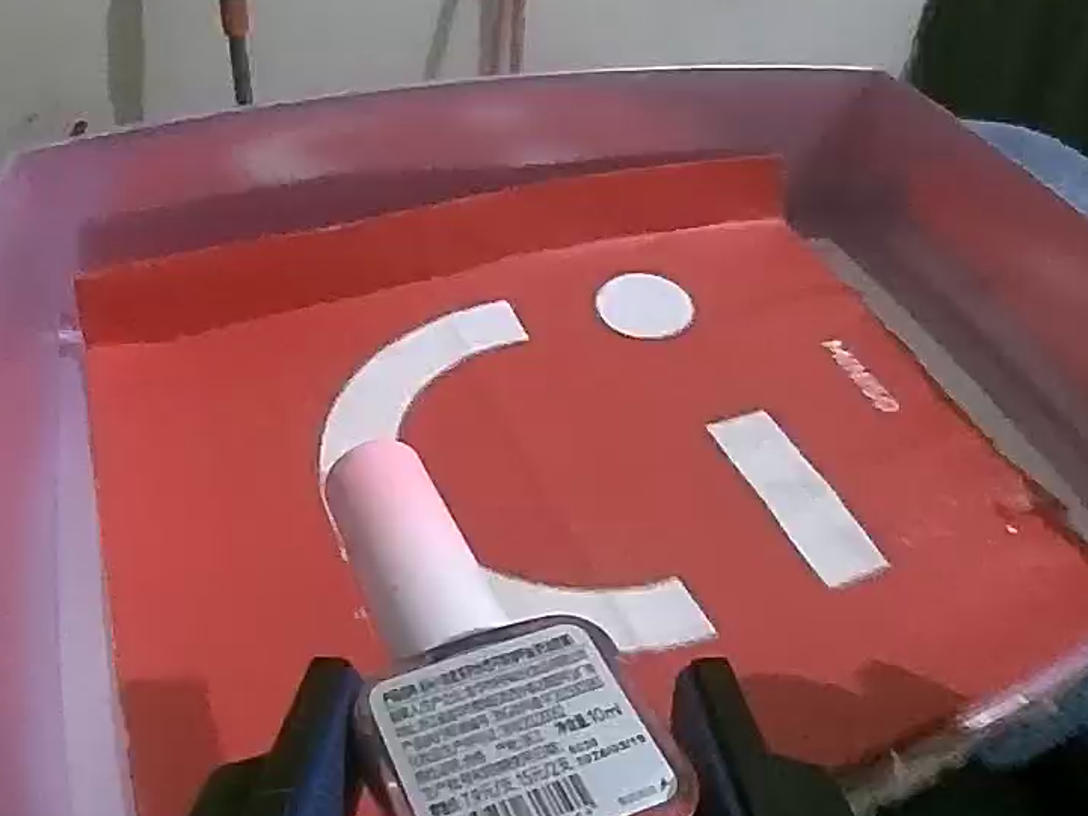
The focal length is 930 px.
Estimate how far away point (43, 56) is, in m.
1.051
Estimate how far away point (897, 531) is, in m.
0.238
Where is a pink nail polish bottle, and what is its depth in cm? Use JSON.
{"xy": [534, 801], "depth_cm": 9.8}
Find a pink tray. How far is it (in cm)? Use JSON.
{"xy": [1020, 303], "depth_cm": 28.3}
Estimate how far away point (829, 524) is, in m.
0.240
